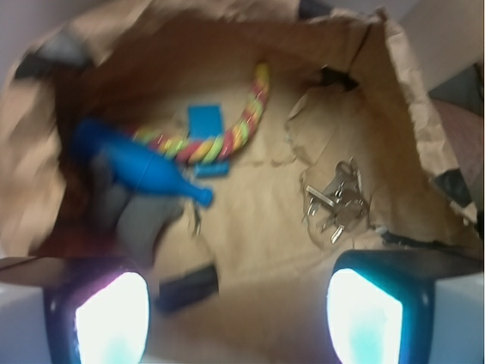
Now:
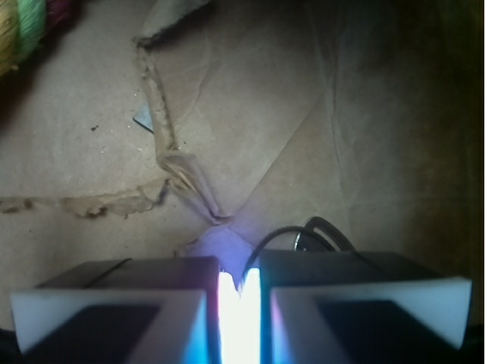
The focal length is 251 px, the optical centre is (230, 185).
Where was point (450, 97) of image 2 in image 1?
[377, 122]
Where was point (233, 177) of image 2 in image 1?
[313, 152]
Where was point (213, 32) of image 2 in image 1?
[303, 111]
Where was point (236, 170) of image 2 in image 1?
[313, 150]
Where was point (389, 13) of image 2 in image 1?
[357, 98]
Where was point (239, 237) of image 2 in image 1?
[316, 170]
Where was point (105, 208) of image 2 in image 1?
[280, 163]
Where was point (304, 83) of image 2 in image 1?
[332, 121]
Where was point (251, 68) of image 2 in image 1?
[315, 119]
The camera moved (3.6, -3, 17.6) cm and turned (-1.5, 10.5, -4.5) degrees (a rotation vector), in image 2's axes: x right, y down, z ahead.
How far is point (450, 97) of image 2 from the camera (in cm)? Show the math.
In image 1: (377, 122)
Lens distortion: too large to triangulate
Depth ~ 6.0 cm
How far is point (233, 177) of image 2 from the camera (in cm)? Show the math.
In image 1: (313, 152)
Lens distortion: small
With the camera's turn undone = (313, 152) rotated by (1.5, -10.5, 4.5) degrees = (267, 151)
Parallax in x = 267 - 233 = 34 px
Pixels from centre = 267 - 230 = 37 px
Depth = (focal length * move right - pixels from centre * move ahead) / parallax = (251 * 3.6 - 37 * 17.6) / 34 = (903.6 - 651.2) / 34 = 252.4 / 34 = 7.4 cm
